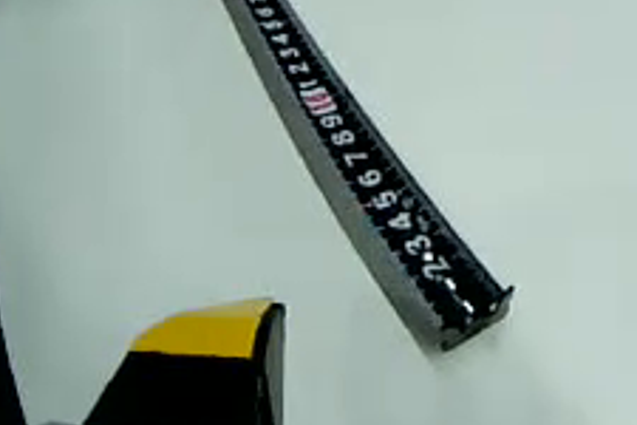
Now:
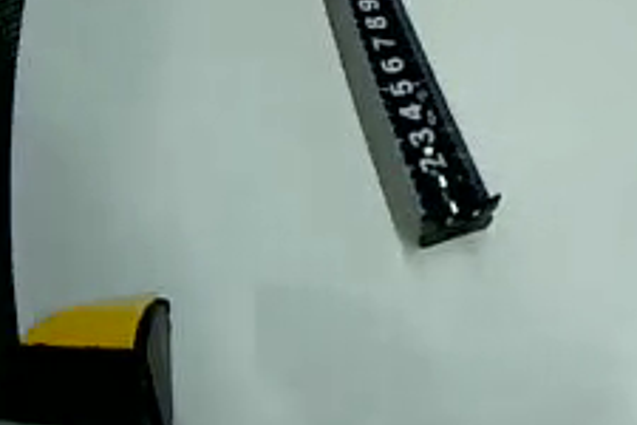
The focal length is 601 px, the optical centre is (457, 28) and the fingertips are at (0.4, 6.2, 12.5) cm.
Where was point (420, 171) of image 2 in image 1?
[425, 279]
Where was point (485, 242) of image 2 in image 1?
[504, 330]
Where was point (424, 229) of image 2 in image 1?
[444, 335]
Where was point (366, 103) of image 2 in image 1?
[352, 221]
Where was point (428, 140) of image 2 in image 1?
[425, 246]
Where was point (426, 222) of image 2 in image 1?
[445, 329]
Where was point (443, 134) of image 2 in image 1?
[439, 237]
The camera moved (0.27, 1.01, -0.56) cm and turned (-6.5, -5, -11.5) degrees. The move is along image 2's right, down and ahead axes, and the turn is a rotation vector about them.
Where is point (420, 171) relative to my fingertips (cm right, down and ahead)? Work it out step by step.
Match in image 1: (425, 279)
Lens distortion: too large to triangulate
Depth by eye ≈ 18.2 cm
Right of the camera = (x - centre x) * depth / focal length = (420 - 457) * 18.2 / 601 = -1.1 cm
Down from the camera = (y - centre y) * depth / focal length = (171 - 28) * 18.2 / 601 = 4.3 cm
Offset = (right, down, depth) - fingertips = (-1.1, 4.3, 18.2) - (0.4, 6.2, 12.5) = (-1.5, -1.9, 5.7) cm
Between the fingers? no
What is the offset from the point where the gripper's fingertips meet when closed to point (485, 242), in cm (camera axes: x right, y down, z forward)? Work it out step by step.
Match in image 1: (504, 330)
Lens distortion: too large to triangulate
Depth by eye ≈ 18.5 cm
Right of the camera ≈ 0.9 cm
Down from the camera ≈ 6.9 cm
Offset = (right, down, depth) - fingertips = (0.9, 6.9, 18.5) - (0.4, 6.2, 12.5) = (0.5, 0.7, 6.0) cm
Between the fingers? no
